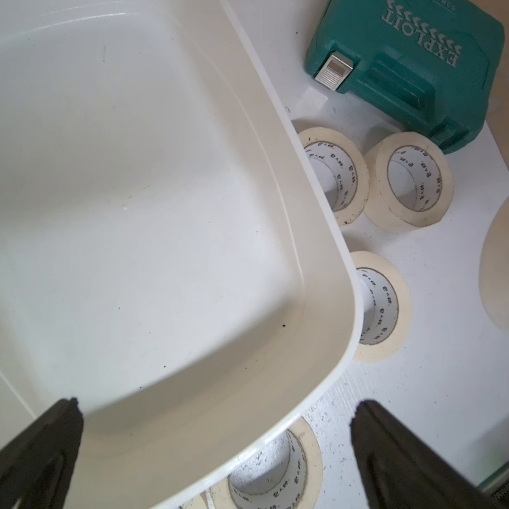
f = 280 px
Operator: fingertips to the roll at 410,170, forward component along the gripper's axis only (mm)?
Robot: 334 millimetres.
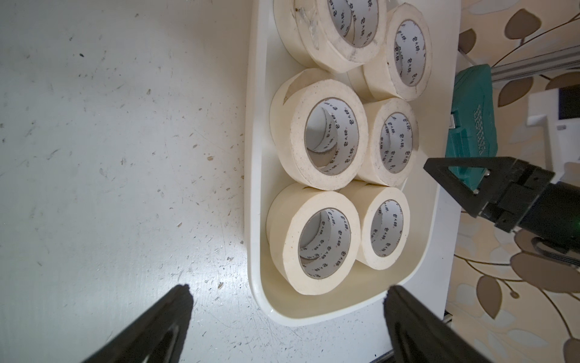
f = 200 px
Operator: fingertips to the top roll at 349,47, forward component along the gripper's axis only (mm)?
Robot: 201 millimetres.
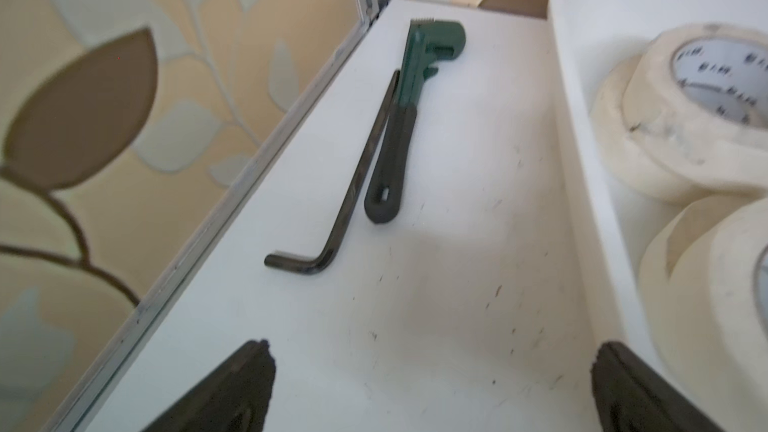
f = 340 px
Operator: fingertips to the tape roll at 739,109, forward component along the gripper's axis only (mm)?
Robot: 178 millimetres.
